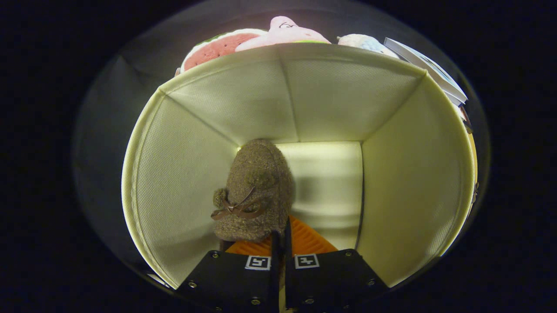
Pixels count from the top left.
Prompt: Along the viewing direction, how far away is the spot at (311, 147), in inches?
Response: Approximately 8.0 inches.

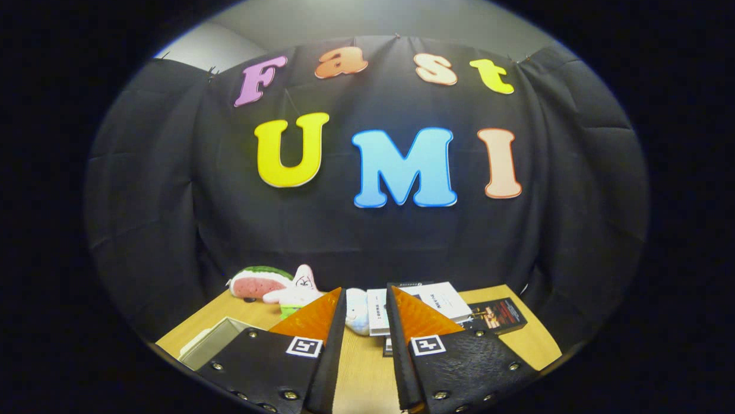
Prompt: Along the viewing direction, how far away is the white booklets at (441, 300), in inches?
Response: Approximately 16.0 inches.

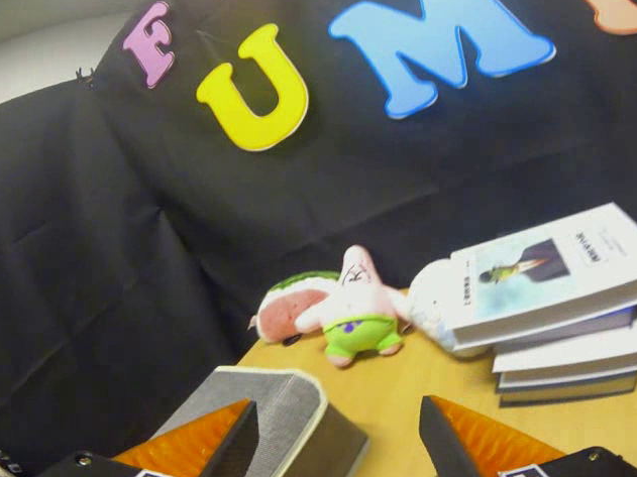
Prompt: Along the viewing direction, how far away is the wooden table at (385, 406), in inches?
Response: Approximately 15.9 inches.

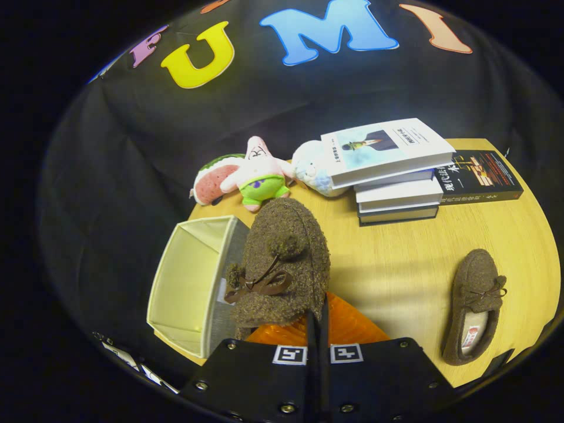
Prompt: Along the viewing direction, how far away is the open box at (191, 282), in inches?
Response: Approximately 14.8 inches.

